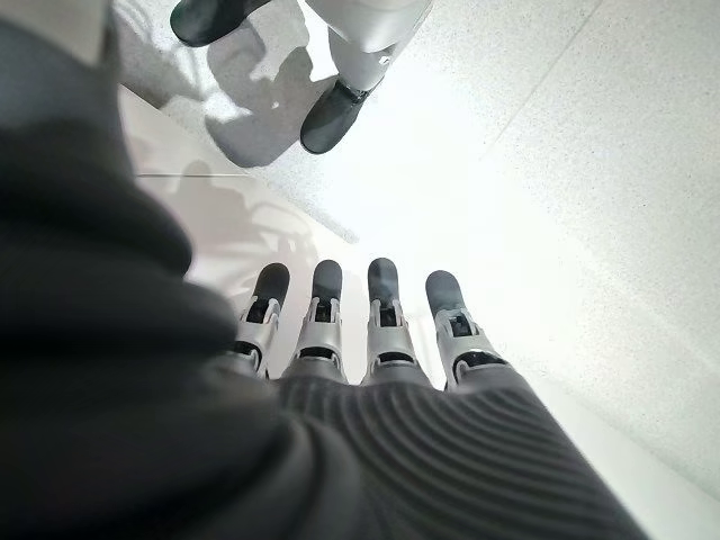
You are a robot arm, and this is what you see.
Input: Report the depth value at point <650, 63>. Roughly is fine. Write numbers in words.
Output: Fifty-one centimetres.
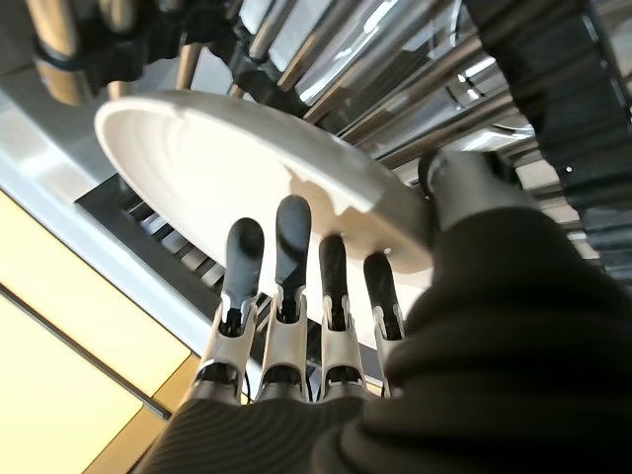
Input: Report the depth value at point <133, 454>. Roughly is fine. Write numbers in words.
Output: Twenty-nine centimetres.
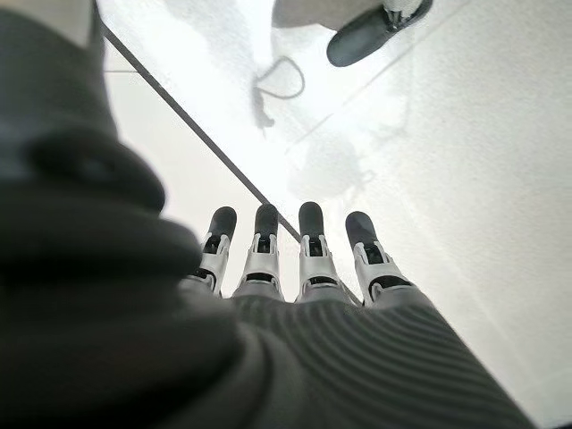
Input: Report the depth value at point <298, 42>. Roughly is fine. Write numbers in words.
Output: Forty-six centimetres.
